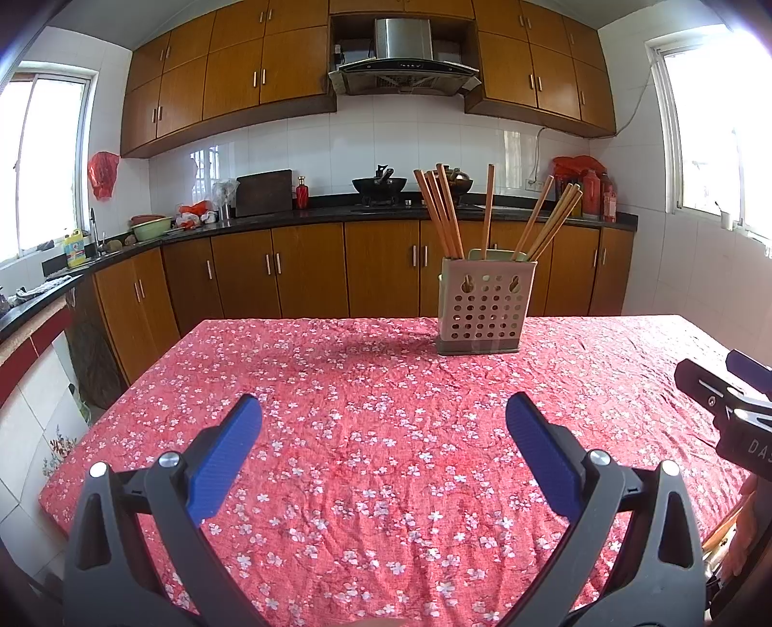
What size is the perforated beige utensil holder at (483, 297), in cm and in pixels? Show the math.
Physical size ≈ 15.0 cm
Edges: (483, 353), (489, 250)
Size in pixels = √((489 − 483)² + (353 − 250)²) = 103 px
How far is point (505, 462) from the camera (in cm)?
23.0
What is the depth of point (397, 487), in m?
0.21
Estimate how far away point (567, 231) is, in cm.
140.6
